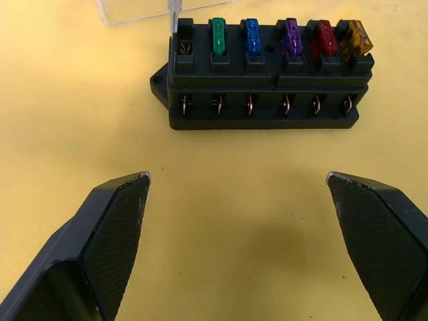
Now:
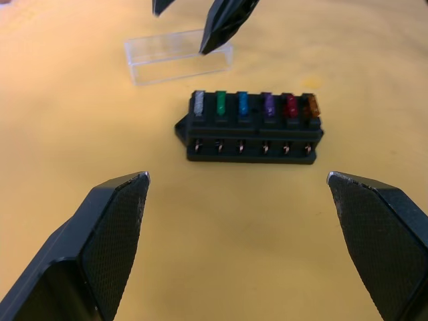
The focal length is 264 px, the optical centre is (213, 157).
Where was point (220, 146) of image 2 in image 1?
[219, 106]
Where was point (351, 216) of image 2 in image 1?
on the gripper
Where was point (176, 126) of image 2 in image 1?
[153, 79]
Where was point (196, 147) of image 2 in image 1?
[184, 107]
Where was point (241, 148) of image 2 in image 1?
[250, 107]
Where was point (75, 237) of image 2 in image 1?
on the gripper
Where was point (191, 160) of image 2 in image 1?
[176, 129]
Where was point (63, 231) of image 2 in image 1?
on the gripper
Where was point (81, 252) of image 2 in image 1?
on the gripper
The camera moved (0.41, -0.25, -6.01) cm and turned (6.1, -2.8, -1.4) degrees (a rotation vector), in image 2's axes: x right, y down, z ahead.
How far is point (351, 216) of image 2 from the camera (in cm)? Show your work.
In image 1: it moves with the camera, so can't triangulate
Depth ≈ 8.7 cm
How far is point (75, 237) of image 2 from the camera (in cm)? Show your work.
In image 1: it moves with the camera, so can't triangulate
Depth ≈ 5.9 cm
